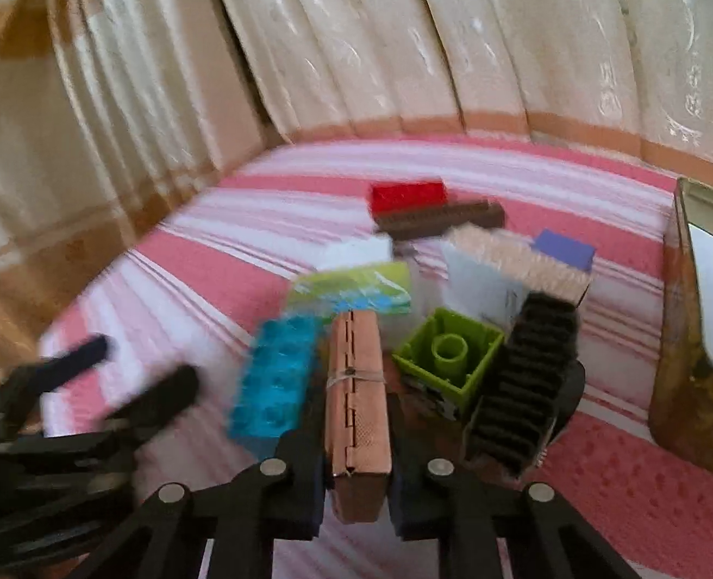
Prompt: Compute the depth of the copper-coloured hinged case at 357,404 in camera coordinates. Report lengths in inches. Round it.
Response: 4 inches.

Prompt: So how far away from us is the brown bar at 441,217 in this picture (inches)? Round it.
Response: 9 inches.

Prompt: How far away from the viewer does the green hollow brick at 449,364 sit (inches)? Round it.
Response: 4 inches.

